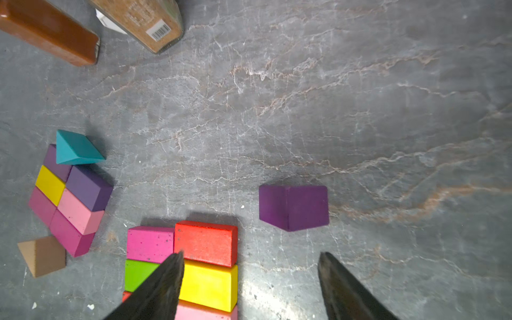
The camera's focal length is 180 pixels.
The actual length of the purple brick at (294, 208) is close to 0.06 m.
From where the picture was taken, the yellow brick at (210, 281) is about 0.16 m away.
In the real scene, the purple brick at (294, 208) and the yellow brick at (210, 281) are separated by 0.10 m, point to point.
